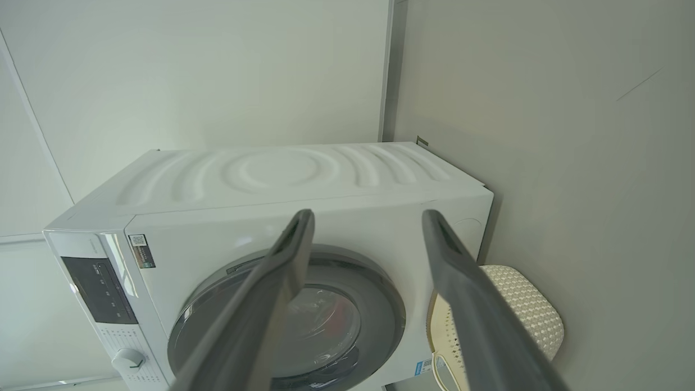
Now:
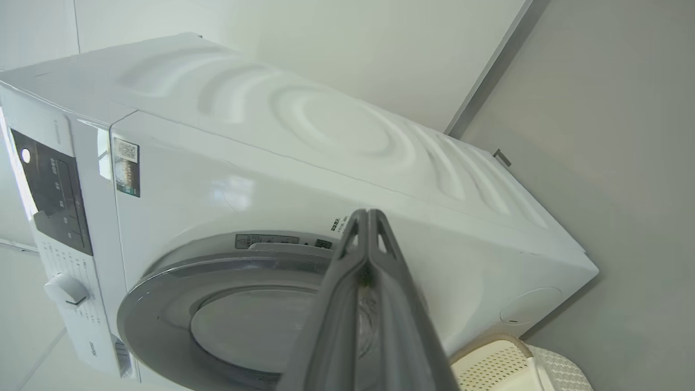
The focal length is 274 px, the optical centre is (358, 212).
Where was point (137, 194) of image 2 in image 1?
[153, 265]
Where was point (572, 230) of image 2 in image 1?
[477, 172]
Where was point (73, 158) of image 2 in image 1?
[107, 259]
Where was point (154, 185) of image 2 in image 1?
[163, 255]
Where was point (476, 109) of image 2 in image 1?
[392, 111]
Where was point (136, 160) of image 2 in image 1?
[145, 244]
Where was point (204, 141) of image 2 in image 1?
[183, 216]
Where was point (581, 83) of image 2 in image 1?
[444, 65]
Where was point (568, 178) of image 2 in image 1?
[461, 137]
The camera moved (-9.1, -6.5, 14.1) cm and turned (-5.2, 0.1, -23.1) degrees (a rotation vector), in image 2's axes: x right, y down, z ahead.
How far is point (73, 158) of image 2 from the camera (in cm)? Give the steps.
Match in image 1: (107, 259)
Lens distortion: too large to triangulate
Depth by eye ≈ 24.6 cm
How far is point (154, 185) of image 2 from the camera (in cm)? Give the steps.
Match in image 1: (163, 255)
Lens distortion: small
With the camera's turn undone = (163, 255) rotated by (5.2, -0.1, 23.1) degrees = (165, 150)
Parallax in y = 150 − 185 = -35 px
Pixels from centre = 150 − 212 = -62 px
Depth = (focal length × move down − pixels from centre × move ahead) ÷ parallax = (274 × (-6.5) − (-62) × 14.1) ÷ (-35) = (-1781 − (-874.2)) ÷ (-35) = -906.8 ÷ (-35) = 25.9 cm
